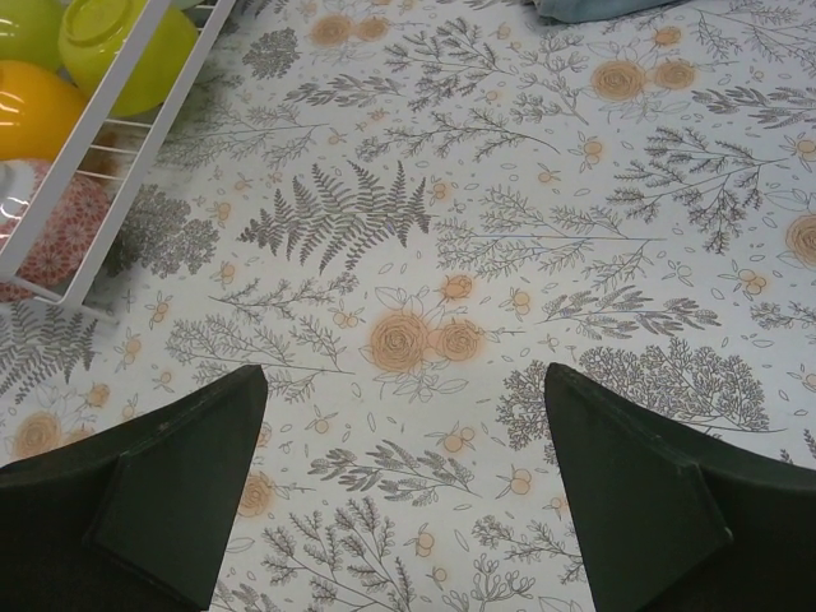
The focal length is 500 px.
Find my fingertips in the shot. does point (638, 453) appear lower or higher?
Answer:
Lower
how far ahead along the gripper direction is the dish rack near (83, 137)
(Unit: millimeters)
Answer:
224 millimeters
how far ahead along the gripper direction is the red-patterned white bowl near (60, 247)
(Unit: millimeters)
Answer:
175 millimeters
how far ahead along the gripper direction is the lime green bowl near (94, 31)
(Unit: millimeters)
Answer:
323 millimeters
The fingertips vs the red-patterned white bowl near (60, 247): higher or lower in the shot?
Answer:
Lower
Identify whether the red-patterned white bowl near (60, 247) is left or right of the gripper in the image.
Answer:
Left
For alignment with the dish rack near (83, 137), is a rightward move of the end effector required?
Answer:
Nope
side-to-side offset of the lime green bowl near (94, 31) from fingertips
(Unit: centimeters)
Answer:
23.9 centimeters to the left
